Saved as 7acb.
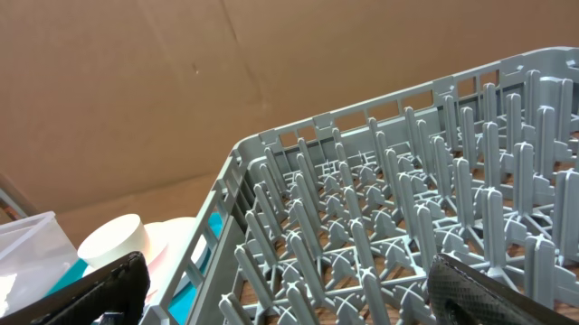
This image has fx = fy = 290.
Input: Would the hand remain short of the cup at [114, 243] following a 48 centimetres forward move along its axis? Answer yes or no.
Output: no
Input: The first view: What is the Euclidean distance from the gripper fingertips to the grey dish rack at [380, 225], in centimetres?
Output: 25.3 centimetres
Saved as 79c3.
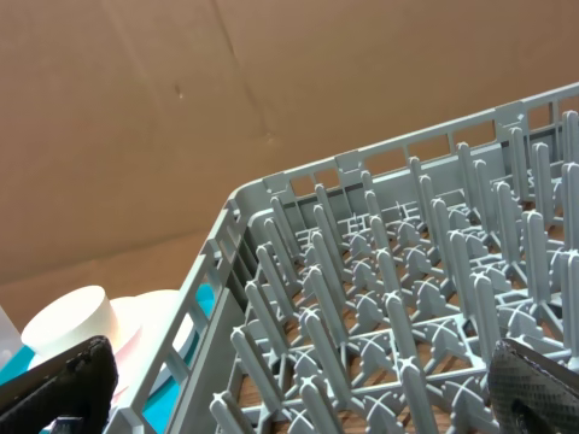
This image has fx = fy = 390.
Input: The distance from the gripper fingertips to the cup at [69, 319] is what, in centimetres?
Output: 33.8 centimetres
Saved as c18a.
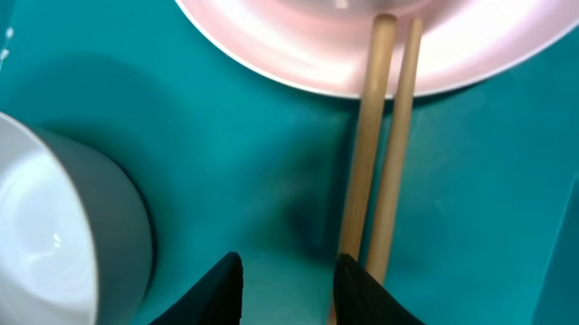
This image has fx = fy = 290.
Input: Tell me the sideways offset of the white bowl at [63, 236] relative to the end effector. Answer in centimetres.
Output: left 10.8 centimetres
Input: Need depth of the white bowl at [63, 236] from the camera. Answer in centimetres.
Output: 14.1 centimetres
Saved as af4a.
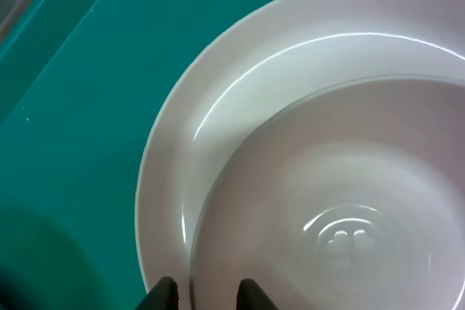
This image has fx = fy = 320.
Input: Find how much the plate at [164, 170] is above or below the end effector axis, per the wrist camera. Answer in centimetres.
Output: up 1.6 centimetres
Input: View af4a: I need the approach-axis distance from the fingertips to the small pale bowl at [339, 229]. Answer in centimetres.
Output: 3.9 centimetres
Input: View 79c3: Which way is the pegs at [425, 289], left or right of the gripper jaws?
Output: right
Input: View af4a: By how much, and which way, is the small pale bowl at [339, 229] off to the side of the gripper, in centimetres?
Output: right 5.4 centimetres
